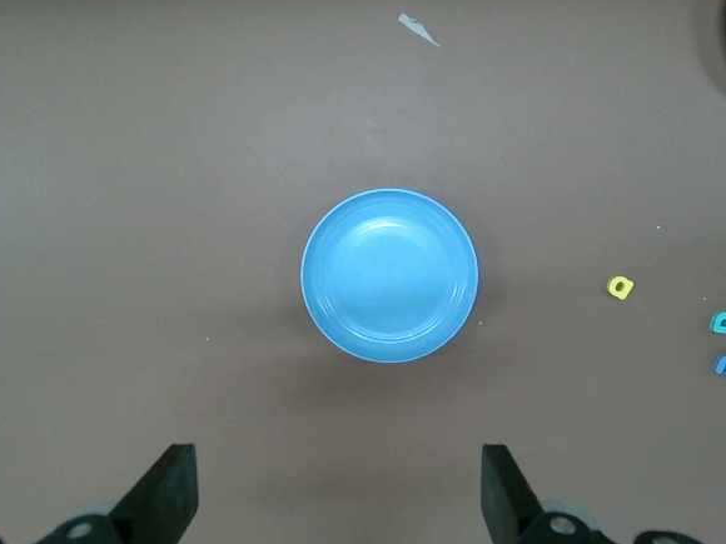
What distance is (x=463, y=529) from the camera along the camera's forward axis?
607 millimetres

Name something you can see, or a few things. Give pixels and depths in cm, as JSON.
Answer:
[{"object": "blue plate", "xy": [388, 275], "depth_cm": 56.3}]

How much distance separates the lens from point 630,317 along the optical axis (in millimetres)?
564

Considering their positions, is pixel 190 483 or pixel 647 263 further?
pixel 647 263

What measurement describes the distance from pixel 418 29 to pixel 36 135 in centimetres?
45.1

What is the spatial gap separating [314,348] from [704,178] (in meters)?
0.489

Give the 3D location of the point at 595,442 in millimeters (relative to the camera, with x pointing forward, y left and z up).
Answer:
(586, -285, -209)

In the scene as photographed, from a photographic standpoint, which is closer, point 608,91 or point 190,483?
point 190,483

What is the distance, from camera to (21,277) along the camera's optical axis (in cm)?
58.3

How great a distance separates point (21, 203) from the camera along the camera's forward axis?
1.872 feet

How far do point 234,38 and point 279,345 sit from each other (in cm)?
35.4

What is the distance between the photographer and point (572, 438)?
587 millimetres

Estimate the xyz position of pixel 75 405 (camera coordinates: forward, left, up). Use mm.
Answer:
(603, 356, -166)

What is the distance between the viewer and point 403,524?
0.609 meters

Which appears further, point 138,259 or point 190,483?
point 138,259

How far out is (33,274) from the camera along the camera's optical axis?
58.2cm

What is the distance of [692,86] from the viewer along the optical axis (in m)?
0.528

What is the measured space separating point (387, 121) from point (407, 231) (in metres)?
0.126
